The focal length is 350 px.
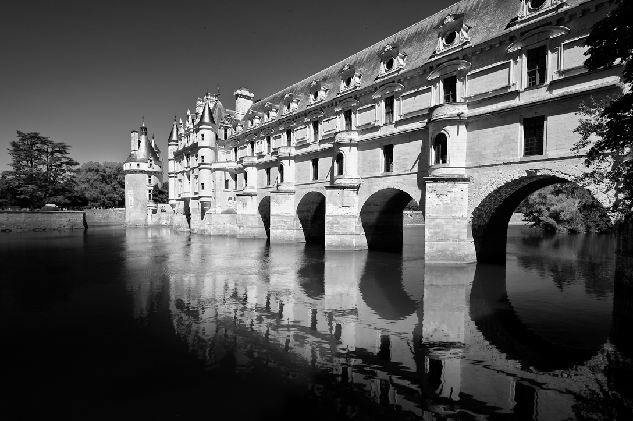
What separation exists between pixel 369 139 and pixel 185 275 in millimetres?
15521

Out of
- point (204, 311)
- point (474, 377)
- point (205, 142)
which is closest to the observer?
point (474, 377)

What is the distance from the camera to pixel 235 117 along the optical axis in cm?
4959

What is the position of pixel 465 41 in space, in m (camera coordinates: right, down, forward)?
(8.34, -9.51, 19.86)

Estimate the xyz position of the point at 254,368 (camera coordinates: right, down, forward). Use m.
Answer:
(-1.31, 3.32, 7.25)

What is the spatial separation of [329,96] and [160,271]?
1995cm

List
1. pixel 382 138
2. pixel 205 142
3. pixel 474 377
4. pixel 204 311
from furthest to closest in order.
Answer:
pixel 205 142, pixel 382 138, pixel 204 311, pixel 474 377

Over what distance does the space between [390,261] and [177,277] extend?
12.8m

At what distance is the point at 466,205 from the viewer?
1900 centimetres

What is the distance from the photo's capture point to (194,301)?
41.1 feet

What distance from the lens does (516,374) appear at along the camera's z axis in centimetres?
700

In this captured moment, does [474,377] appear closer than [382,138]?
Yes

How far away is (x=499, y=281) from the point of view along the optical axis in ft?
52.6

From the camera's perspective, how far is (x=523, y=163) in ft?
55.9

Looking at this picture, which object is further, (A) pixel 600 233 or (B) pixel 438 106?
(A) pixel 600 233

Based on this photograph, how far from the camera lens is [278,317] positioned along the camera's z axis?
1080 cm

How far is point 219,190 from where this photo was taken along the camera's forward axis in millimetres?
43471

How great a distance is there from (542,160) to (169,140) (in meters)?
60.6

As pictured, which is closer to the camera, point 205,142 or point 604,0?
point 604,0

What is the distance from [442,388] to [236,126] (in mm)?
43937

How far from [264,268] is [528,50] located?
17.5 m

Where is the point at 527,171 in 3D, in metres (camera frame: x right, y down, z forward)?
(10.10, -1.86, 16.84)

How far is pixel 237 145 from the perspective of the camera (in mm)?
43851
